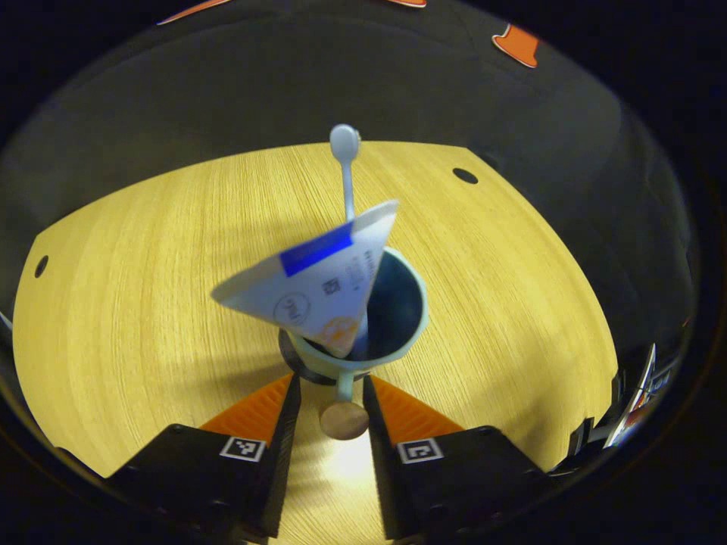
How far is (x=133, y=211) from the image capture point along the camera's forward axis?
0.824 feet

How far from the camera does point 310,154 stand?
37.7 cm

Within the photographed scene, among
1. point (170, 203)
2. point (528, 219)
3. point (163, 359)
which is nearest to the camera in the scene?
point (163, 359)

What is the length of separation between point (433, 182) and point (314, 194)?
0.223 m

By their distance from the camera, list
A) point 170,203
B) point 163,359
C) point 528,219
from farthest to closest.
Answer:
point 528,219
point 170,203
point 163,359

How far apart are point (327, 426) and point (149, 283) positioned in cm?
27.2

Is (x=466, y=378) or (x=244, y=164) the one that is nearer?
(x=466, y=378)

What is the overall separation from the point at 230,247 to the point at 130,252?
0.165 m

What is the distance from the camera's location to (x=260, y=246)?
0.861ft

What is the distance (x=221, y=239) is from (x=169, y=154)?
250 millimetres

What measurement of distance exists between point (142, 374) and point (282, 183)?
344mm

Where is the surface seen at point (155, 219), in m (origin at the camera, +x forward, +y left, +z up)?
(0.252, 0.303, 0.095)

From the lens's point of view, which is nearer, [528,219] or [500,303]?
[500,303]

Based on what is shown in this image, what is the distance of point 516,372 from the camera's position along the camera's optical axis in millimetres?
238

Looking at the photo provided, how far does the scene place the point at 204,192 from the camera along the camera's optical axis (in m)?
0.293

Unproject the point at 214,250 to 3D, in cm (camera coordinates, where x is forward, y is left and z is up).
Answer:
(24.7, 17.5, 3.1)

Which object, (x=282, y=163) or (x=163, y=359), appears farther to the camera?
(x=282, y=163)

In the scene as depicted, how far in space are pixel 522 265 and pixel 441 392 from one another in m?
0.267

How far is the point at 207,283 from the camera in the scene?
0.738 ft

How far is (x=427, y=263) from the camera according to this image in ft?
0.975

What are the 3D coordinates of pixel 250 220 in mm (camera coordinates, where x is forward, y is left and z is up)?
(279, 143, 77)

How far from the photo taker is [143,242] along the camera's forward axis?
0.753 feet

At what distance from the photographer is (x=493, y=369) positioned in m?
0.235
